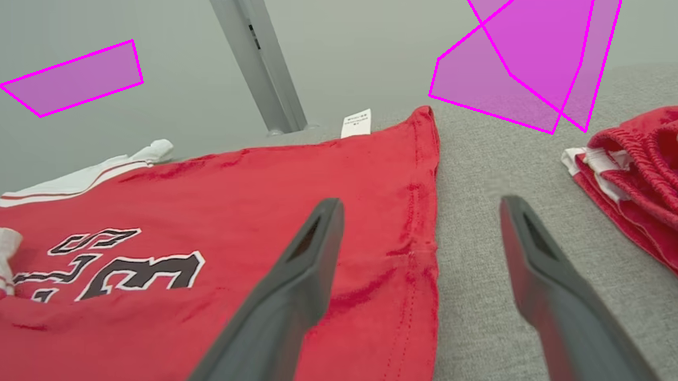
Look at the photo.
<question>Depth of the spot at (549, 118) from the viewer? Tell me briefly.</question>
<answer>Close to 29.9cm.</answer>
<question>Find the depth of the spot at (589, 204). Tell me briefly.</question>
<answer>21.0cm from the camera.</answer>
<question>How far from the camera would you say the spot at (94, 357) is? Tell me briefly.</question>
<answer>21.8cm, roughly.</answer>
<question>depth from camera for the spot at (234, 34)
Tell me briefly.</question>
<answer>It's roughly 65.3cm from the lens.</answer>
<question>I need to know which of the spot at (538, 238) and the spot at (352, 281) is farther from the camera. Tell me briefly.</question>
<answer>Farther: the spot at (352, 281)</answer>
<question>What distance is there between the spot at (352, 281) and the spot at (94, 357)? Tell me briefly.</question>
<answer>Straight line: 13.7cm.</answer>
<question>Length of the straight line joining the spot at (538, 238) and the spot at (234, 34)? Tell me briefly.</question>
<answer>That's roughly 65.9cm.</answer>
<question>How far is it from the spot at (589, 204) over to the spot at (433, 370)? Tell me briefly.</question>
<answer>Best guess: 13.3cm.</answer>
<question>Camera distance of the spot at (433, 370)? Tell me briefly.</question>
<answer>16.7cm, roughly.</answer>
